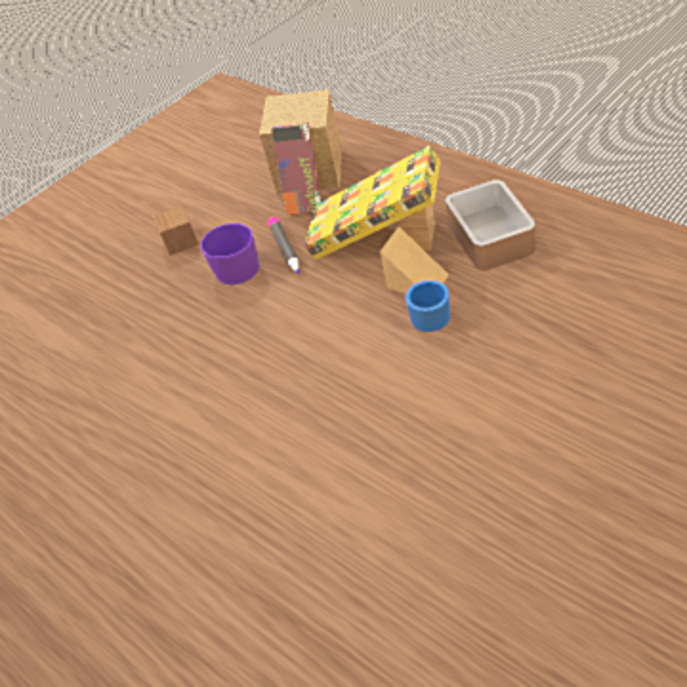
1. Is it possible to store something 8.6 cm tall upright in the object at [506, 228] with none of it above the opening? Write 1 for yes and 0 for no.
0
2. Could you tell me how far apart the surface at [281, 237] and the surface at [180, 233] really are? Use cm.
14.9
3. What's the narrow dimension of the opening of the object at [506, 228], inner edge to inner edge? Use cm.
7.6
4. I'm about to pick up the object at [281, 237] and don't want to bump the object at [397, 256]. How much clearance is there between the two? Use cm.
12.7
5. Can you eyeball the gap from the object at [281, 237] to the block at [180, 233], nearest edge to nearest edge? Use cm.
10.6
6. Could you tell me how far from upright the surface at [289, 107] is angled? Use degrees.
90
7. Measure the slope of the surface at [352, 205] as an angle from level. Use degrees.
28
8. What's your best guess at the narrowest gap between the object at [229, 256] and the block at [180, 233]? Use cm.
5.6
